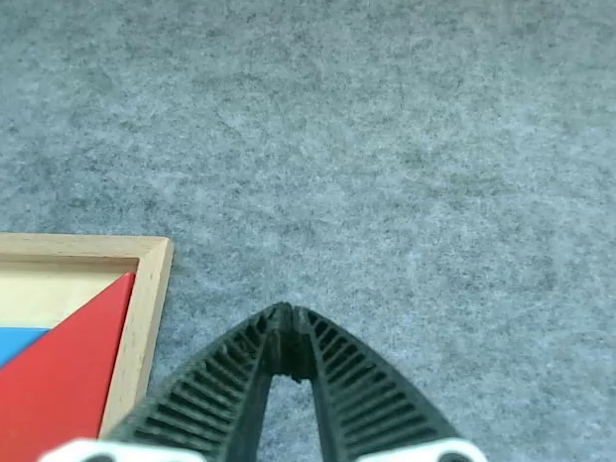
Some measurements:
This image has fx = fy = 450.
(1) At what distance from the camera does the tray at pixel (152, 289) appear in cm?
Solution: About 16.8 cm
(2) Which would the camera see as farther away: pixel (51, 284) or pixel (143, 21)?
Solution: Pixel (143, 21)
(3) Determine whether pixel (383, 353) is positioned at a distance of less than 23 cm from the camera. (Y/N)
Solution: Y
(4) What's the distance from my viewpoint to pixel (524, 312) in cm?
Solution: About 16.6 cm
